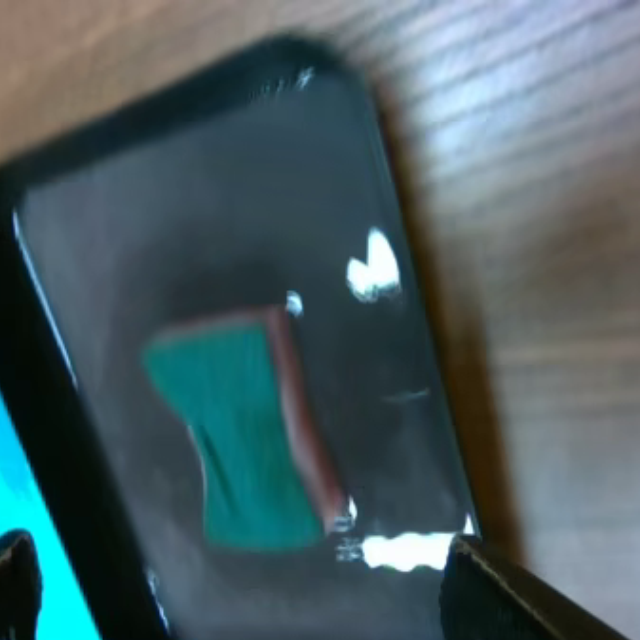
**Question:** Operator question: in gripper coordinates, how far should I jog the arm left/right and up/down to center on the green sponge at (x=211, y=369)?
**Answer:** left: 1.2 centimetres, then down: 5.1 centimetres

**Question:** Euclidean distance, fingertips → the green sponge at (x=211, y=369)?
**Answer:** approx. 17.4 centimetres

